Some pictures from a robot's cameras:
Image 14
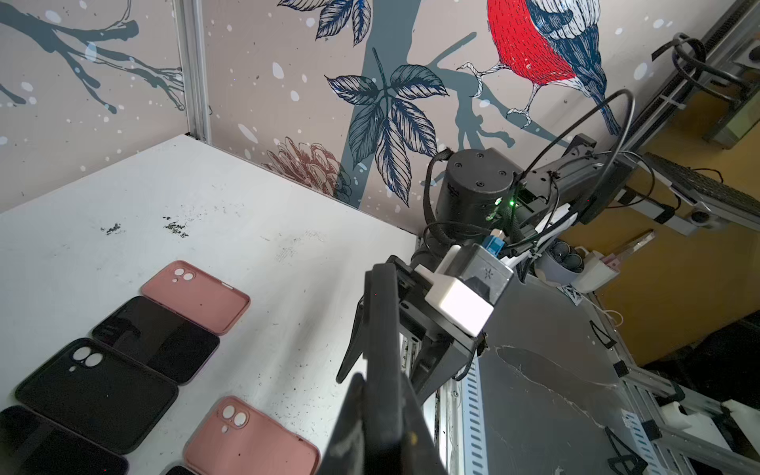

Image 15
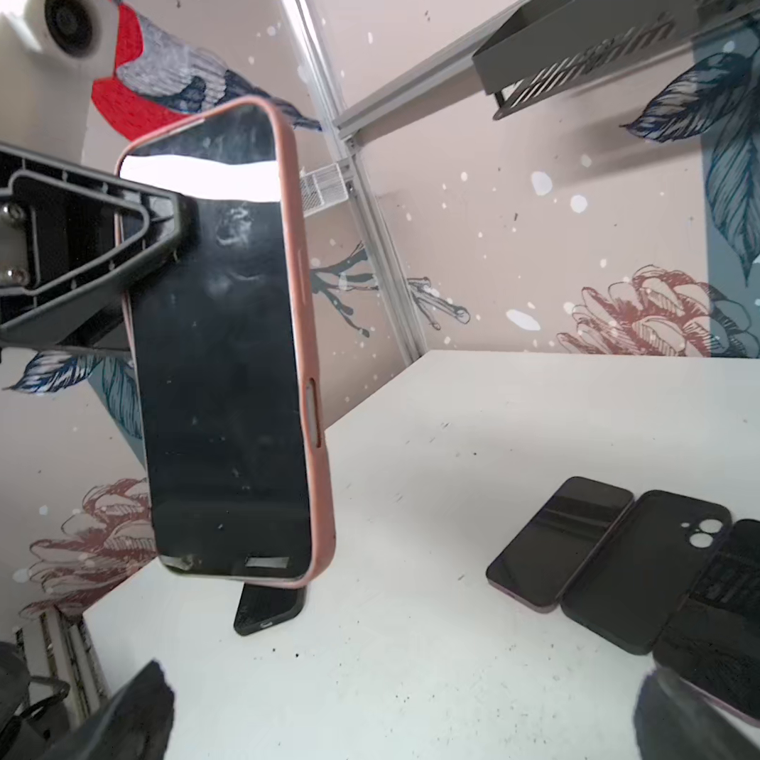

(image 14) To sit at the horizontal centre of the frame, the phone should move right.
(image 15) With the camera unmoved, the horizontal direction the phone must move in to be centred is left.
